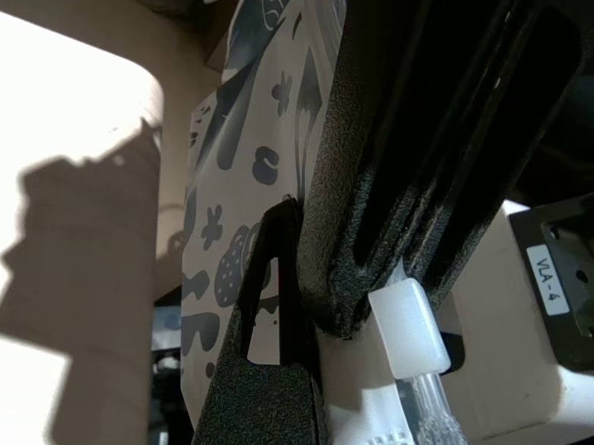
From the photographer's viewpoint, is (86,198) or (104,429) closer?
(104,429)

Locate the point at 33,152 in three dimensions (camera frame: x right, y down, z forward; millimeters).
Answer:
(-153, -41, 273)

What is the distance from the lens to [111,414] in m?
0.232

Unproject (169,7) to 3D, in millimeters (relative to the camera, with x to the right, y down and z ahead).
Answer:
(-426, -715, 1603)

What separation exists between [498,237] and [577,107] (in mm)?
1840

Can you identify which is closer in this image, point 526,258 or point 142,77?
point 526,258

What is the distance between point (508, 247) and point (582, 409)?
0.092 meters

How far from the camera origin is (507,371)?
10.93 inches

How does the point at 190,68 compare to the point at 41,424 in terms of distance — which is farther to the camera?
the point at 190,68

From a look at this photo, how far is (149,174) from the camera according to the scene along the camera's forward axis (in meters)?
0.317

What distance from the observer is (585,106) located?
1.876 meters

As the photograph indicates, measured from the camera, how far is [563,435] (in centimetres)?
28.2

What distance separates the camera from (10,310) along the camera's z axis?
0.226 m

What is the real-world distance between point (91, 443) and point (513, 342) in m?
0.226

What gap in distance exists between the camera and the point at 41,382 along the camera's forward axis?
0.220 metres

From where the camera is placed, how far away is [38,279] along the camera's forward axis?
241 mm
